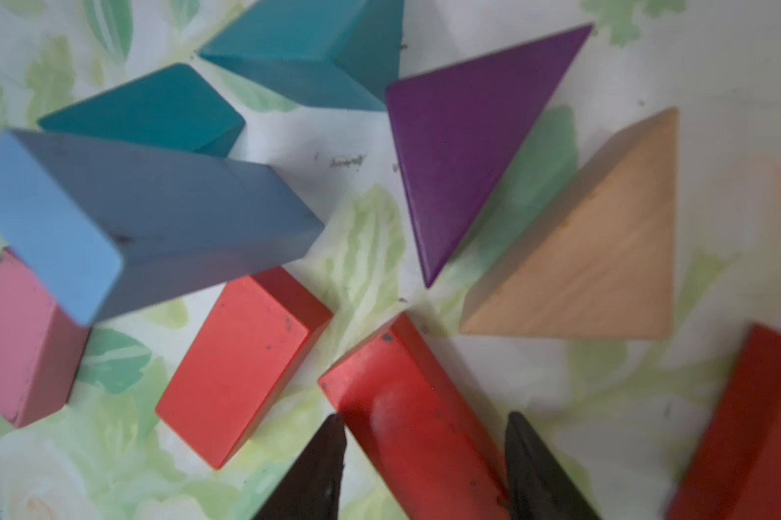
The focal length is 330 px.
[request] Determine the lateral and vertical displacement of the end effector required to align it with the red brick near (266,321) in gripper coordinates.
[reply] 4.8cm to the left and 2.2cm up
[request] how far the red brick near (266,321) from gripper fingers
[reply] 5.5cm
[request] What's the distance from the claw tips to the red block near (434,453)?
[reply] 0.6cm
